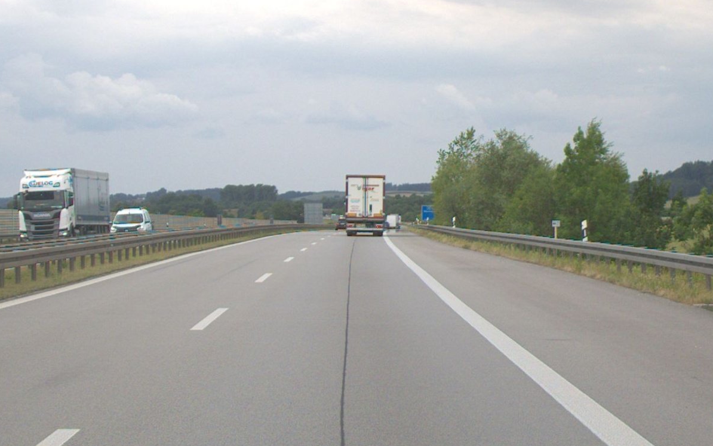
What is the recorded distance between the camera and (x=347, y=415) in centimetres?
1497

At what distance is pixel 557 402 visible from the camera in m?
16.3

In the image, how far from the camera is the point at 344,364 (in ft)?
64.2

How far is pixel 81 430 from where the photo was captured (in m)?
13.8

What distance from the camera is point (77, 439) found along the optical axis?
13.3 meters

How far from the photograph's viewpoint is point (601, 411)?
1561cm

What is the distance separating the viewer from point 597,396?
16.8 metres
